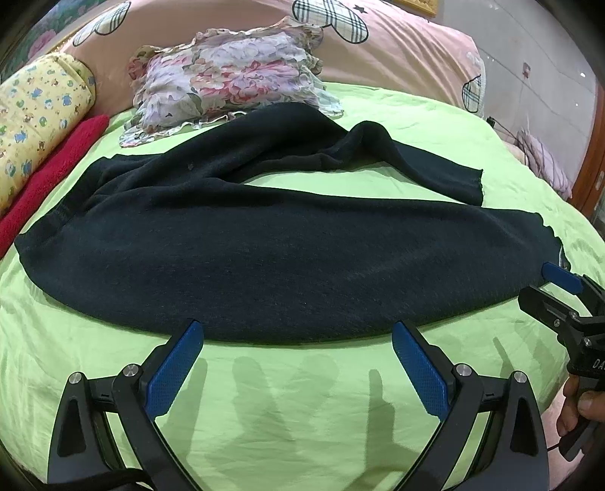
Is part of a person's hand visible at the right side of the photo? Yes, it is
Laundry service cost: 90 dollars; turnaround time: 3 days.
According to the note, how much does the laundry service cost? The laundry service costs 90 dollars.
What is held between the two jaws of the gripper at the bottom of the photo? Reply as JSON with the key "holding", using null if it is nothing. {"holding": null}
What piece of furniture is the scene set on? A bed
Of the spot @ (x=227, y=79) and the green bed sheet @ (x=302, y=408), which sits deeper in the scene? The spot @ (x=227, y=79)
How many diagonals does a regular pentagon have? A regular pentagon has five diagonals.
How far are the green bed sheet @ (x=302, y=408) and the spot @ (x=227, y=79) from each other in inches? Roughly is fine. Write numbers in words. Twenty inches
